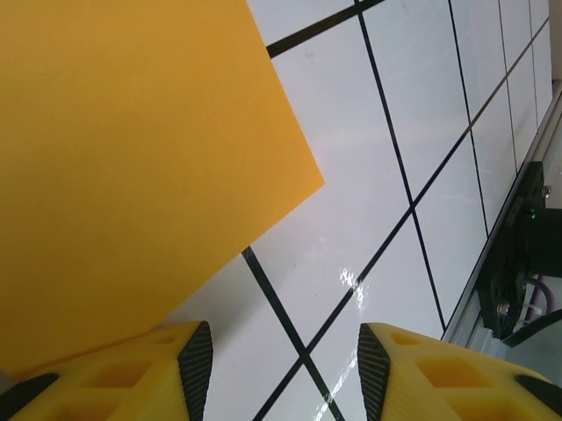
I need the approach-axis distance from the fingertips to the sheet at pixel (133, 158). Answer: roughly 0.9cm
Move the jaws to point at the sheet at pixel (133, 158): how far each way? Answer: 3.6cm left, then 4.8cm up
Along the direction of approach, how far does the black bracket at pixel (518, 254) lie ahead of the tips? Answer: roughly 19.0cm
L/R offset to the black bracket at pixel (518, 254) from the tips? Answer: 21.0cm right
